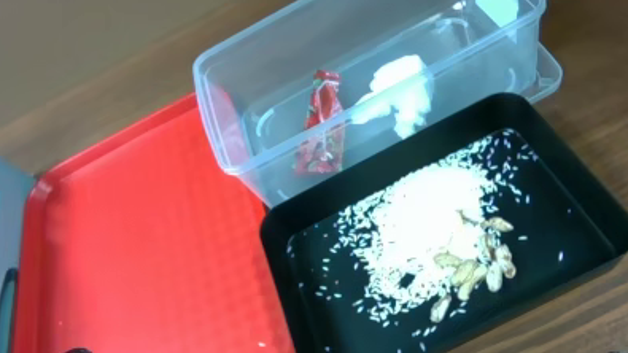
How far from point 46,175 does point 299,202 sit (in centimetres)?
39.4

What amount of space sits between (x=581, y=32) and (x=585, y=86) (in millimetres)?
75

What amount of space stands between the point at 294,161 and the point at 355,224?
0.084 metres

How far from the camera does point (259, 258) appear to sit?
503mm

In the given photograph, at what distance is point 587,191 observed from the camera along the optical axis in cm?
39.3

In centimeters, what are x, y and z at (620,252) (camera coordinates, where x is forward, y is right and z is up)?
(36.5, 22.7, -5.6)

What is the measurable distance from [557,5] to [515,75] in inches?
5.45

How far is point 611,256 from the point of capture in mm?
377

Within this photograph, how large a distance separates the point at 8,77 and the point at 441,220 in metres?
0.687

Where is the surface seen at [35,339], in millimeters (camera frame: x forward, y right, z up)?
(552, -290, -171)

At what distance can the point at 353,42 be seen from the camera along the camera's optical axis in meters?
0.588

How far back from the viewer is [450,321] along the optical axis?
0.398m

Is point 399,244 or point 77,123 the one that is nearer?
point 399,244

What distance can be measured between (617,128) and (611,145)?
20mm

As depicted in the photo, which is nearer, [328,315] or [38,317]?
[328,315]

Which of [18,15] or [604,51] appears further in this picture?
[18,15]

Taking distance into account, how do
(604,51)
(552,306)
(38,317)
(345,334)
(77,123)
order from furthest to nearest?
(77,123)
(38,317)
(604,51)
(345,334)
(552,306)

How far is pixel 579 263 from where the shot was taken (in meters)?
0.385

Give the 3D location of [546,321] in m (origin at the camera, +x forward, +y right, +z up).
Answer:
(0.372, 0.174, -0.109)

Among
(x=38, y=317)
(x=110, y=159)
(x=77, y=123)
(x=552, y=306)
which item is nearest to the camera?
(x=552, y=306)

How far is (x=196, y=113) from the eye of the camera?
2.190ft

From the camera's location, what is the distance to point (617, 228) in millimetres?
370

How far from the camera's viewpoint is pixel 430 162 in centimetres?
48.8
